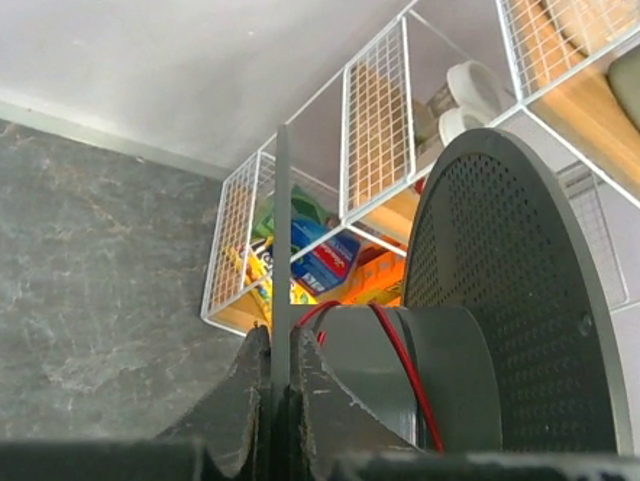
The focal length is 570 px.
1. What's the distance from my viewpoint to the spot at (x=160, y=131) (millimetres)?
676
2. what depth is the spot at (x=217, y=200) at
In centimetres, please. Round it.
71
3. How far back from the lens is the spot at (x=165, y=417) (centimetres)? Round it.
55
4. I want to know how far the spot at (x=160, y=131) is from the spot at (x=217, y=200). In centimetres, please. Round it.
11
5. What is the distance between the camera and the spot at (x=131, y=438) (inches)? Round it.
20
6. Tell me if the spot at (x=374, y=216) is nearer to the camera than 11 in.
Nope
